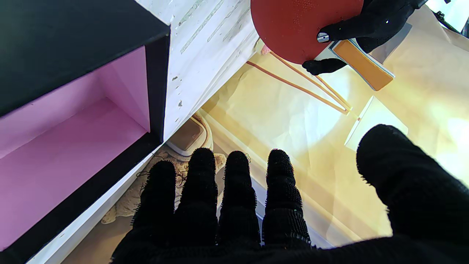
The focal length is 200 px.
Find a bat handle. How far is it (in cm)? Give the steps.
Location: (346, 48)
Edge pixels: (338, 41), (386, 84)
Size in pixels = sqrt((386 - 338)^2 + (84 - 41)^2) = 64 px
True size ≈ 9.3 cm
Depth = focal length * true size / size in pixels = 200 * 9.3 / 64 = 29.1 cm
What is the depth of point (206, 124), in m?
0.574
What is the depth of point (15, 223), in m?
0.133
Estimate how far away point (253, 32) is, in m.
0.468
